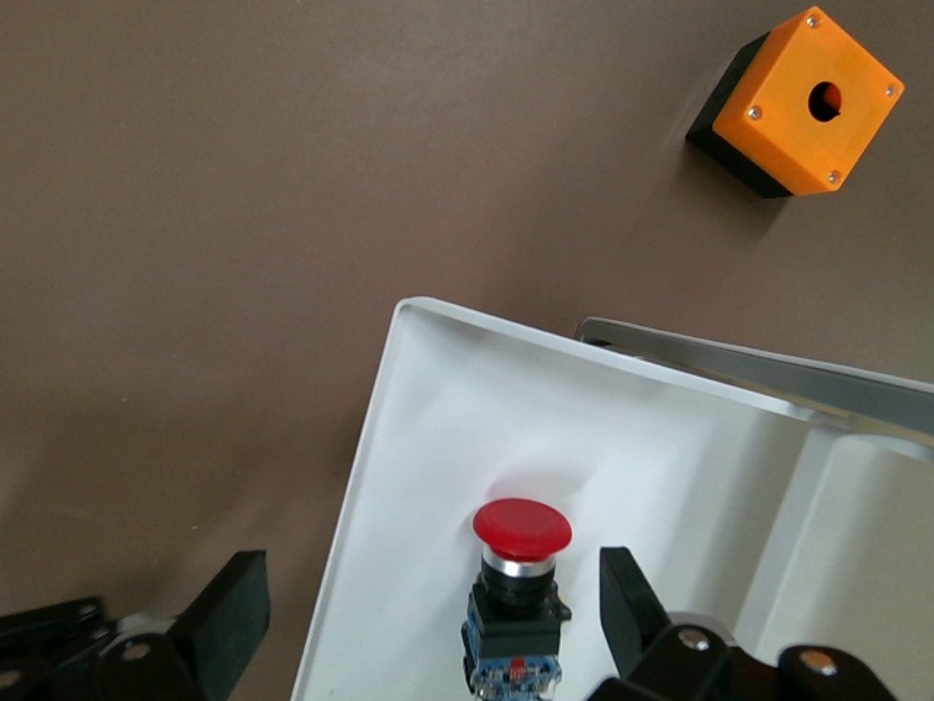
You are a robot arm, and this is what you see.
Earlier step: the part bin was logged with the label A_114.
Input: Determine whether the gripper is lined up with the button at 521,587 to a tolerance of 0.02 metres. Answer yes or no.
Output: no
Input: How far must I push the gripper forward so the fingertips line up with the button at 521,587?
Output: about 0.046 metres
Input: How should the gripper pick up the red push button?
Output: Grip its sides, without pressing the top.
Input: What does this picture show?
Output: A robot gripper is over a white tray holding a red mushroom-head push button, with an orange and black box on the brown surface nearby.
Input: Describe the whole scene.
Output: A white divided tray sits on a plain brown surface, with a red-capped push button standing in one of its compartments. An orange and black box with a round hole in its top lies on the surface beyond the tray, and a grey strip runs along the tray's far edge. Two black gripper fingers reach in from the bottom of the view.
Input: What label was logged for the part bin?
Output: The part bin was logged with the label A_114.
